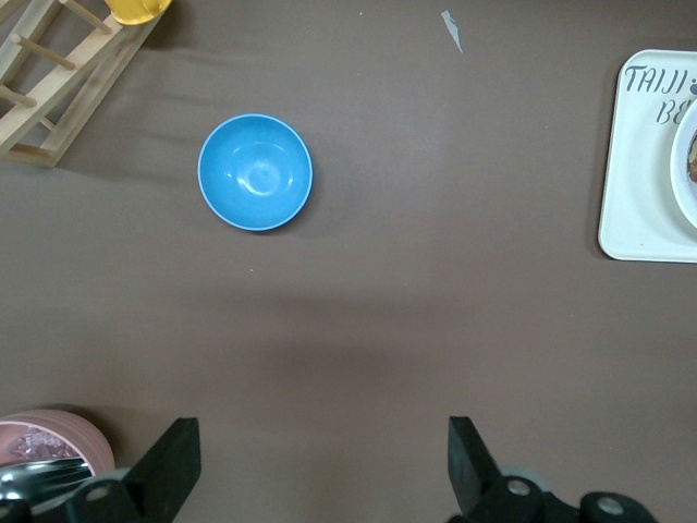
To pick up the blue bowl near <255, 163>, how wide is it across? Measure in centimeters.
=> Approximately 13.4 centimeters.
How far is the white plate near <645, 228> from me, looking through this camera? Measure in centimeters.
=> 56.0 centimeters.
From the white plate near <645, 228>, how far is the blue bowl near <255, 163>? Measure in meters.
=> Somewhere around 0.522 meters.
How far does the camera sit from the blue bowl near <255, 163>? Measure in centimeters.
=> Roughly 53.2 centimeters from the viewpoint.
